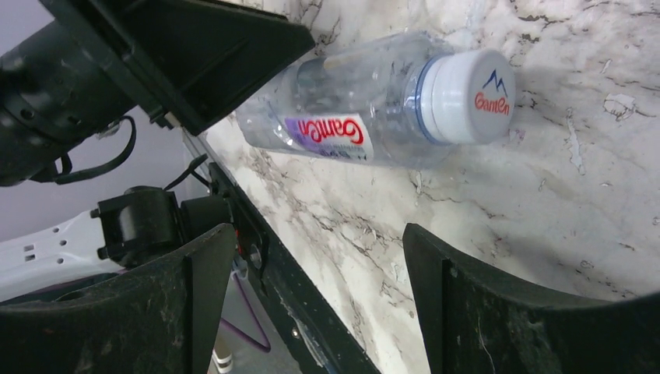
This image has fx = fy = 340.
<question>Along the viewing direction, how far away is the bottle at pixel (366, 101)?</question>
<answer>Looks like 13.0 cm.</answer>
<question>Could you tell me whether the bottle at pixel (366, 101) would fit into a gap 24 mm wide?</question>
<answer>no</answer>
